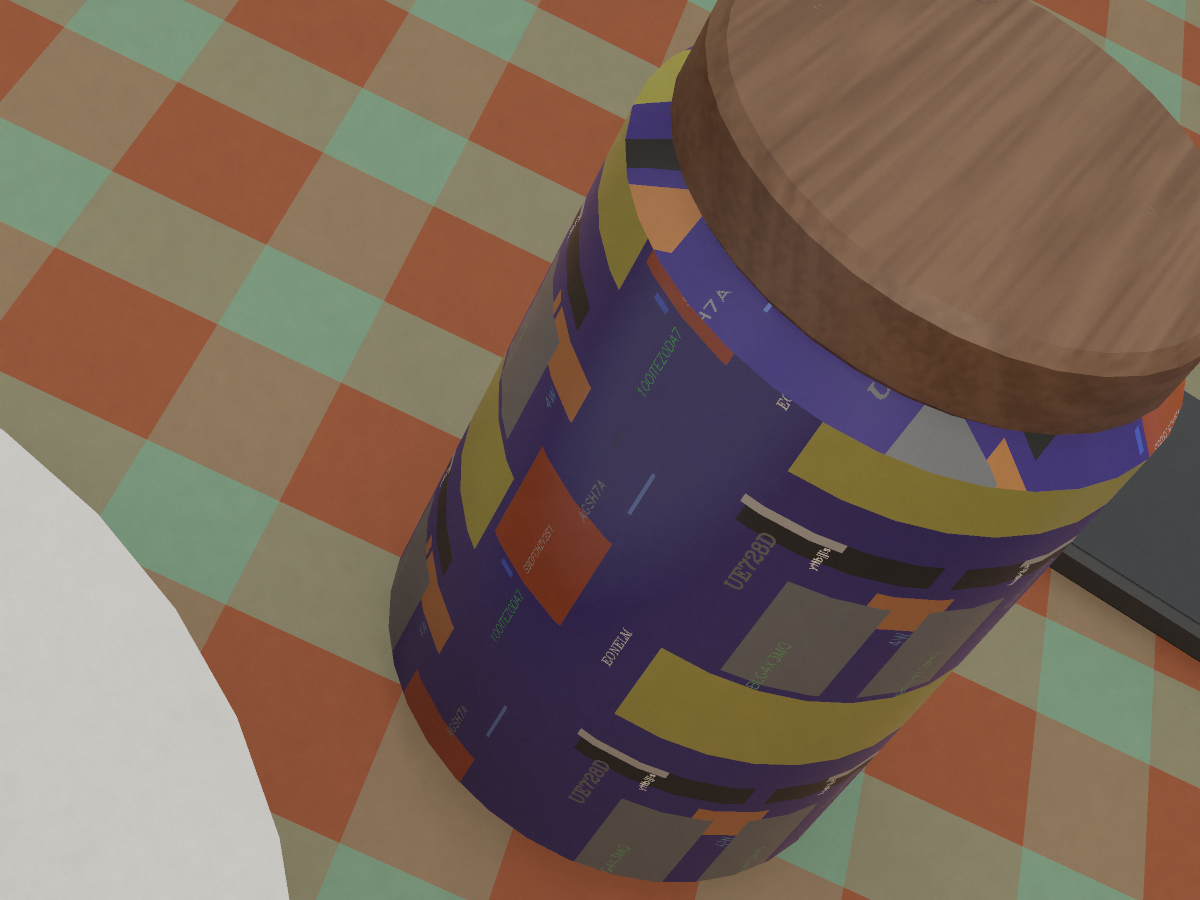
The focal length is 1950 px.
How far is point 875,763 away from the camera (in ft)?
1.151

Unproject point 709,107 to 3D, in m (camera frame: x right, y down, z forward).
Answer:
(0.013, -0.042, 0.237)

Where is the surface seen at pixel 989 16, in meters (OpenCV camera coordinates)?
(0.054, -0.060, 0.269)

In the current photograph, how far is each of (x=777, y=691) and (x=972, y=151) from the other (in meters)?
0.078

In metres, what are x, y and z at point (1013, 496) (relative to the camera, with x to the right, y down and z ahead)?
(0.051, 0.006, 0.240)

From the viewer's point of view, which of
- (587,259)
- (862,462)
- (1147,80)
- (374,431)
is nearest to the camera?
(862,462)

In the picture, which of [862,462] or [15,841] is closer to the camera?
[862,462]

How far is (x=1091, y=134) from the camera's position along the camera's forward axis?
260mm

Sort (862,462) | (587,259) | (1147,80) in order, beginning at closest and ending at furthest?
(862,462)
(587,259)
(1147,80)

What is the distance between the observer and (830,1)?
25.6 cm

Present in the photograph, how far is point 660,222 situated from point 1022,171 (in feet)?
0.154

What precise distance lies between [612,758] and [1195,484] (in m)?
0.192

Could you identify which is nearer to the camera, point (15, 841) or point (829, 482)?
point (829, 482)

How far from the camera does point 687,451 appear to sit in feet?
0.811

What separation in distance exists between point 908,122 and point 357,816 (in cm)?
13.8

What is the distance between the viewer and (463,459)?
0.299m

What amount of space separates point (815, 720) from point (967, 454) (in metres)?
0.057

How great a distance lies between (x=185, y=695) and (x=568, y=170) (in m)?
0.183

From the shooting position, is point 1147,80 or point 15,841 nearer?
point 15,841

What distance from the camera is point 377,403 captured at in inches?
14.19

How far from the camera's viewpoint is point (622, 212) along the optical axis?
0.250 m

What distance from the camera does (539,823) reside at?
30.2 centimetres

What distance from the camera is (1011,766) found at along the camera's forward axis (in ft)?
1.191
